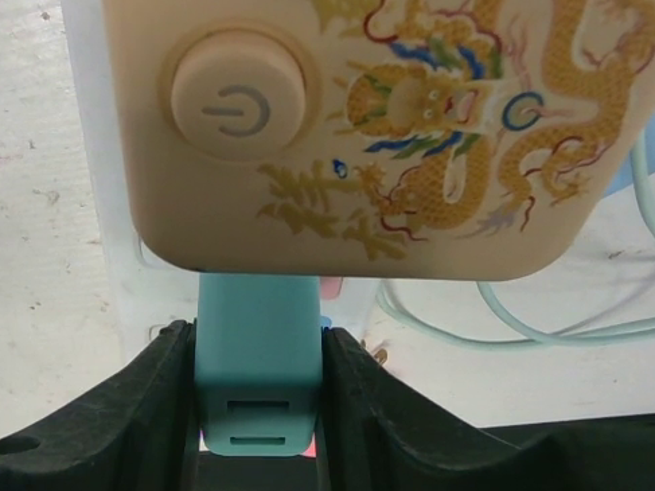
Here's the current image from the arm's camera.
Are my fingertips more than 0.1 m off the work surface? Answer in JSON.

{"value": false}

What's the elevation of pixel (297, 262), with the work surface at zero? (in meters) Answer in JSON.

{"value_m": 0.088}

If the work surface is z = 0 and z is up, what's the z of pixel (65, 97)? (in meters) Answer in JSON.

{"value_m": 0.000}

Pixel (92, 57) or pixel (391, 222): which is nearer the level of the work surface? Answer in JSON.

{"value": "pixel (92, 57)"}

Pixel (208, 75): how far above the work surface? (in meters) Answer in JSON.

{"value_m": 0.089}

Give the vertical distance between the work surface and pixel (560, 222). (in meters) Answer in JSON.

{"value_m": 0.087}

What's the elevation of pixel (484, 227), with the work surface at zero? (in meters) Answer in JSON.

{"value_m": 0.087}

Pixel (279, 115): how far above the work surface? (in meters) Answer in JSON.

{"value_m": 0.089}

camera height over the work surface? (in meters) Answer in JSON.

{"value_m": 0.139}

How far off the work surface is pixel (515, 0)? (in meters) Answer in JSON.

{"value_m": 0.086}

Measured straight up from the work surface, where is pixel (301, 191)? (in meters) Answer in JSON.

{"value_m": 0.087}

